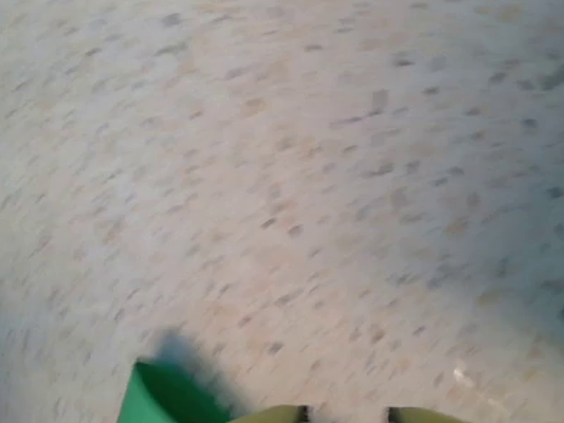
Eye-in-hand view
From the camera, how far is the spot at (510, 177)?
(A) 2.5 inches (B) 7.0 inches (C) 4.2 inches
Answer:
C
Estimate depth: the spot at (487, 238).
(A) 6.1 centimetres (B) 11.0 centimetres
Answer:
B
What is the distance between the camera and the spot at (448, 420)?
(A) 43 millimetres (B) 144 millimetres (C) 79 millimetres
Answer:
C
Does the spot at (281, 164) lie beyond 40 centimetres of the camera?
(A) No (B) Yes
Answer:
A
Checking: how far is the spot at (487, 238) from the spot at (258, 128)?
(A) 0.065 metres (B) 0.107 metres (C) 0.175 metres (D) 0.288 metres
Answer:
A
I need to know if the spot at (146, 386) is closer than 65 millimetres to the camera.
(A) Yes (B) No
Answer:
B
